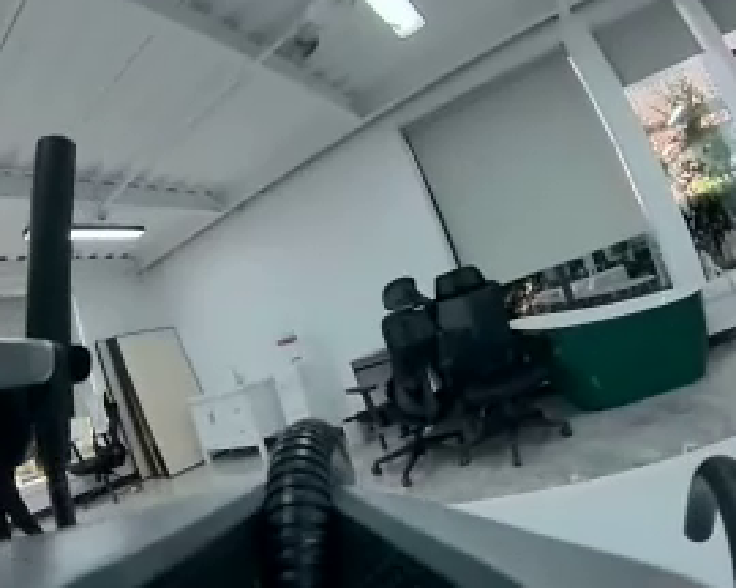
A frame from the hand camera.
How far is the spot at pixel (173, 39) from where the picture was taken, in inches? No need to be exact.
Looks like 79 in.

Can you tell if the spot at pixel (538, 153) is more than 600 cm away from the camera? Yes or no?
no

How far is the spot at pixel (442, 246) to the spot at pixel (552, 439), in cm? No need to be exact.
I get 184 cm.

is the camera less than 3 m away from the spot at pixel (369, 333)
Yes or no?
no

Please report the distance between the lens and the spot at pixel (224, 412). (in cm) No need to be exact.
The depth is 424 cm.

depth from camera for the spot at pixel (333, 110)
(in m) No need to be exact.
Roughly 3.15 m from the viewpoint.

